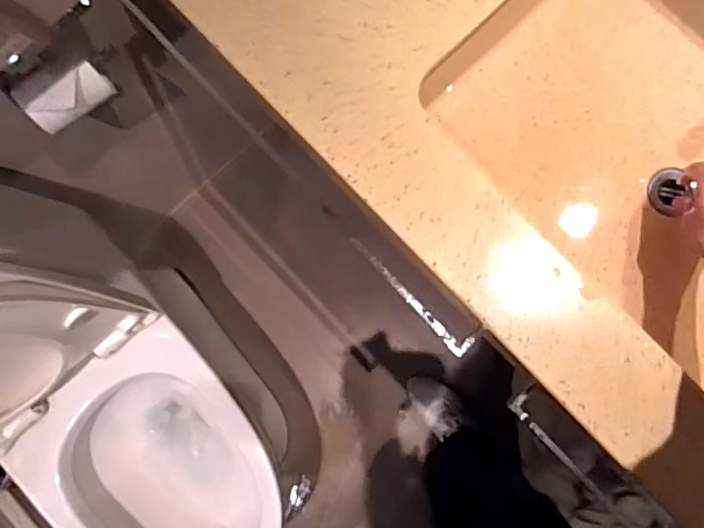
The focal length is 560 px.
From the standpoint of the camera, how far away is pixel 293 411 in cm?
138.4

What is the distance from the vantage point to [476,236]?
1.846ft

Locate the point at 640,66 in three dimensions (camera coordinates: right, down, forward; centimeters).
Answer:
(37.3, -25.4, 67.4)

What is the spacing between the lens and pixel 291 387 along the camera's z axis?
4.592 ft

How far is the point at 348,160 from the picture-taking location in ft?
1.920

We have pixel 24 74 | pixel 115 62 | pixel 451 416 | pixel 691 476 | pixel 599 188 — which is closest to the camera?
pixel 691 476

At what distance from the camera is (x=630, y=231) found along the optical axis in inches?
25.55

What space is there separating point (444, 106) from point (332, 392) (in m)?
0.868

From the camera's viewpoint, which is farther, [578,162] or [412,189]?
[578,162]

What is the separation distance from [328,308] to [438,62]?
0.876 m

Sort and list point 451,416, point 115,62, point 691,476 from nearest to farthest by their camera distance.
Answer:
point 691,476, point 115,62, point 451,416

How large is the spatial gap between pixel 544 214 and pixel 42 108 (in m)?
0.645

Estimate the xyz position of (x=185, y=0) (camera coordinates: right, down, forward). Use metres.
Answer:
(-0.176, -0.288, 0.624)

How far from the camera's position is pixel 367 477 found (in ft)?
4.442

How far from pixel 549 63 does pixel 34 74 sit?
0.683 m

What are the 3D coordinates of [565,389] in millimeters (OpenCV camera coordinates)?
(213, 124, 537)

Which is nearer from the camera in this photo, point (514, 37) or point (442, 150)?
point (442, 150)

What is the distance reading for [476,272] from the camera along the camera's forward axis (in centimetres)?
56.2

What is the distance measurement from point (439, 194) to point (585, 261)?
0.220m

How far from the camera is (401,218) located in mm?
576

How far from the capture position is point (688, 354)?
2.072ft

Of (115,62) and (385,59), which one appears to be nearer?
(385,59)

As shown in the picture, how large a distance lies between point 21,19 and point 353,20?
0.423 m
